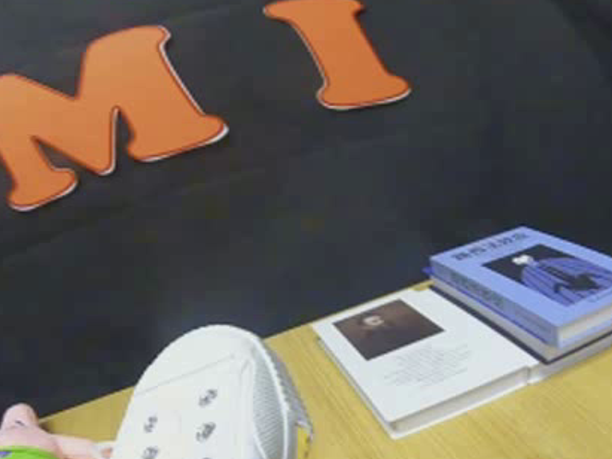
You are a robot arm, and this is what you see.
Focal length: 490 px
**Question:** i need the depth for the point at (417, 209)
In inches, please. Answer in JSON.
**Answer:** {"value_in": 33.8}

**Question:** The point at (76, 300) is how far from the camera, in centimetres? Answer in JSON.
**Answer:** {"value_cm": 76.3}

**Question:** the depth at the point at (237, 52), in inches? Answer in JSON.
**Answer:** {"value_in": 29.3}

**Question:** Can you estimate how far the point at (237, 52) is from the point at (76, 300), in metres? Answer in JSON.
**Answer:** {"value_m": 0.545}

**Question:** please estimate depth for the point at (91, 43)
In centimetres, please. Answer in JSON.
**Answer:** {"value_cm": 68.9}

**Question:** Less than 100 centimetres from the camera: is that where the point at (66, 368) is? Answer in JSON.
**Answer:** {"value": true}

